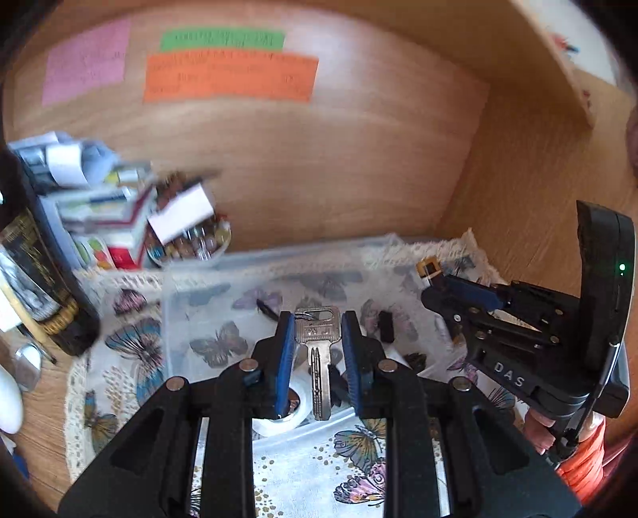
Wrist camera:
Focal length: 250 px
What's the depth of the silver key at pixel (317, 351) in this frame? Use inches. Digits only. 4.6
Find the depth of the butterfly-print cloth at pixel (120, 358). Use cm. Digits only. 16.2
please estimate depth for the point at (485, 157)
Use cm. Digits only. 33.7
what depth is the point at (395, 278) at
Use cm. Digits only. 34.1
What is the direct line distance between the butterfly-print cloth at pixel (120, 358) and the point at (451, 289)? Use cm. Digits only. 30.8
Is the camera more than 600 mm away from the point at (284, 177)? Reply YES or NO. NO
